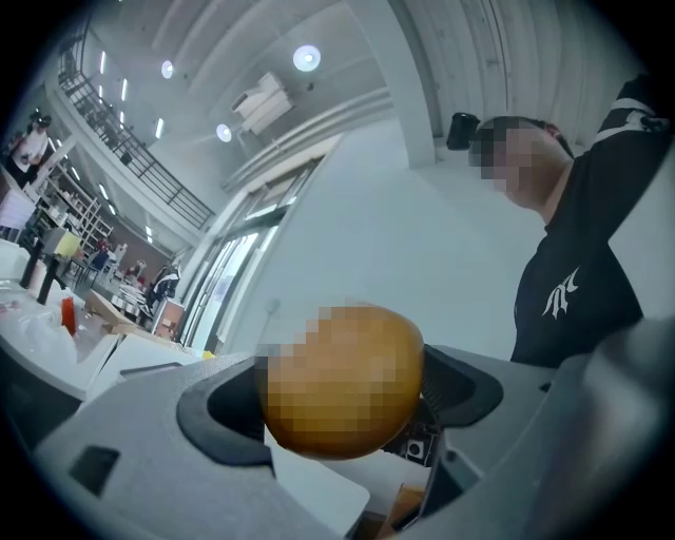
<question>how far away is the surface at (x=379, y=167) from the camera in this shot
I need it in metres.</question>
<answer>1.28 m</answer>
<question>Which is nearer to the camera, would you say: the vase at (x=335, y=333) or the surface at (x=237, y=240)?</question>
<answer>Vase not visible</answer>
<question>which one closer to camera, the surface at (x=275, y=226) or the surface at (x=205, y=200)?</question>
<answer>The surface at (x=275, y=226)</answer>
